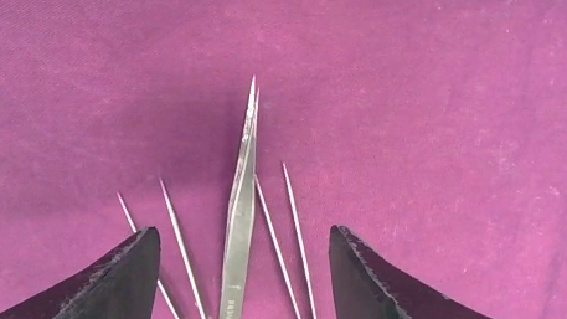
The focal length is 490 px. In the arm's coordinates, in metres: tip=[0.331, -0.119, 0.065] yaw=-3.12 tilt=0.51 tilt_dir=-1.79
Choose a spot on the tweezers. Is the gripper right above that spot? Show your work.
Tweezers: pixel (243, 189)
Spot straight below the gripper: (234, 172)
Offset right in the image: about 0.004 m
Offset up in the image: about -0.007 m
Image right, in the arm's axes = (cos(yaw), sin(yaw)) = (cos(-3.12), sin(-3.12)) = (-1.000, -0.022)
Image up, in the arm's axes = (-sin(yaw), cos(yaw)) = (0.022, -1.000)
Move = offset right * image right + offset up * image up = 0.004 * (-1.000, -0.022) + (-0.007) * (0.022, -1.000) = (-0.004, 0.007) m
New position = tip + move = (0.331, -0.119) + (-0.004, 0.007) = (0.327, -0.112) m
Distance to move = sqrt((-0.004)^2 + 0.007^2) = 0.008 m
Lined up (within 0.02 m)? 0.008 < 0.02, so yes
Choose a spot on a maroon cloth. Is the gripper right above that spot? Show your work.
Maroon cloth: pixel (442, 17)
Spot straight below the gripper: (234, 172)
Offset right in the image: about 0.080 m
Offset up in the image: about 0.059 m
Image right, in the arm's axes = (cos(yaw), sin(yaw)) = (cos(-3.12), sin(-3.12)) = (-1.000, -0.022)
Image up, in the arm's axes = (-sin(yaw), cos(yaw)) = (0.022, -1.000)
Move = offset right * image right + offset up * image up = 0.080 * (-1.000, -0.022) + 0.059 * (0.022, -1.000) = (-0.079, -0.061) m
New position = tip + move = (0.331, -0.119) + (-0.079, -0.061) = (0.252, -0.180) m
Distance to move = sqrt((-0.079)^2 + (-0.061)^2) = 0.100 m
Lined up (within 0.02 m)? 0.100 >= 0.02, so no
